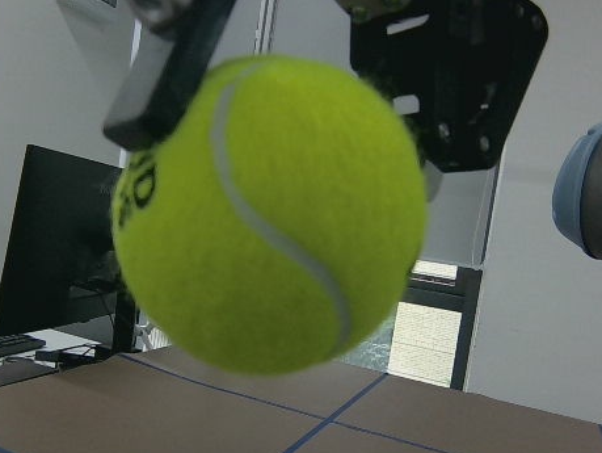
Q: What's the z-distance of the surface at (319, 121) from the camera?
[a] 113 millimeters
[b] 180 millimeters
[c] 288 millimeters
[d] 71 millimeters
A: a
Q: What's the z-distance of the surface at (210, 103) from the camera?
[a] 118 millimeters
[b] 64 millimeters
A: a
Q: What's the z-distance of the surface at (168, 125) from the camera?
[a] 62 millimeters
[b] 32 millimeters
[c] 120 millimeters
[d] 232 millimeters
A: c
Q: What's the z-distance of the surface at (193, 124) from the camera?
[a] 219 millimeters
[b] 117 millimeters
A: b
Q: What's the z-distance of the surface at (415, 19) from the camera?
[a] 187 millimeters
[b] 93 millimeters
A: a
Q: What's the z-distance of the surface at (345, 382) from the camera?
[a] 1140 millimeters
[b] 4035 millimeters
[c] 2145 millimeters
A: a
